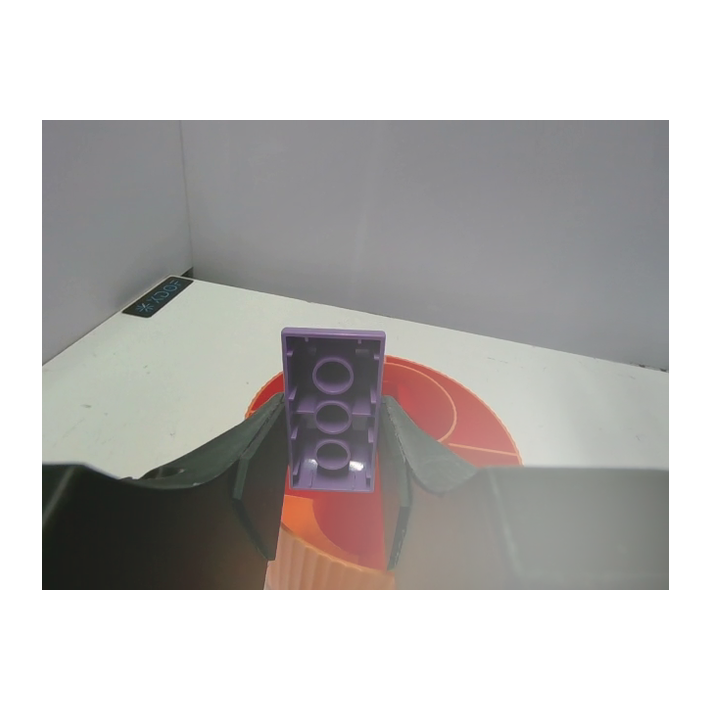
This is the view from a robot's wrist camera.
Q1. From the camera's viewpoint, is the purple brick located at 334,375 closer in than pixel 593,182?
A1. yes

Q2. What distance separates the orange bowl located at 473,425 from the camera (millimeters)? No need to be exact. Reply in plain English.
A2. Relative to the camera, the orange bowl located at 473,425 sits at a depth of 243 millimetres.

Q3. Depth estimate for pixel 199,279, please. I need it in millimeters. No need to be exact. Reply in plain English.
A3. Pixel 199,279 appears at a camera distance of 587 millimetres.

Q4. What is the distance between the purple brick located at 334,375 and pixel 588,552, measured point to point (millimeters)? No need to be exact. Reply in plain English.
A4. In the real scene, the purple brick located at 334,375 and pixel 588,552 are separated by 101 millimetres, point to point.

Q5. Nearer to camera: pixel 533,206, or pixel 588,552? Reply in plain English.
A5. Depth-wise, of pixel 533,206 and pixel 588,552, the nearer is pixel 588,552.

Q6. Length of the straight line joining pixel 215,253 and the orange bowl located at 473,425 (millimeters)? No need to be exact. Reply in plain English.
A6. The vector from pixel 215,253 to the orange bowl located at 473,425 has a length of 461 millimetres.

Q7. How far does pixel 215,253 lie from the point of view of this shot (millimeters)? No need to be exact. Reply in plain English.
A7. The depth of pixel 215,253 is 559 millimetres.

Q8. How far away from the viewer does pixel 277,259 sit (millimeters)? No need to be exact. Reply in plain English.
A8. Looking through the camera, pixel 277,259 is about 551 millimetres away.

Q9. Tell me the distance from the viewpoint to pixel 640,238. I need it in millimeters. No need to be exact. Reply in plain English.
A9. The camera depth at pixel 640,238 is 469 millimetres.

